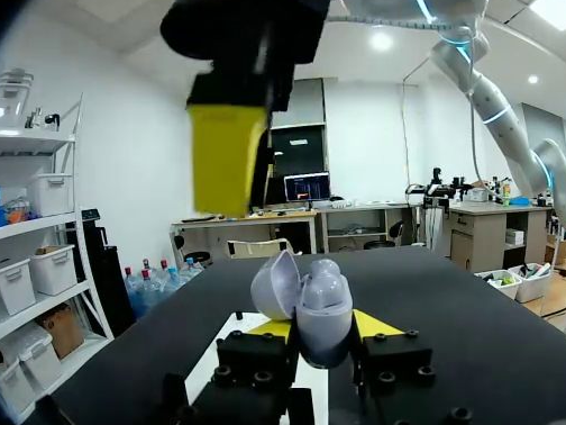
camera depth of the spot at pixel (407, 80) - 254 cm.
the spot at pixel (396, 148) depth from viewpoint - 268 cm.
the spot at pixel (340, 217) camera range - 260 cm.
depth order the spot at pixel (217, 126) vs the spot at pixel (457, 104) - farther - The spot at pixel (457, 104).
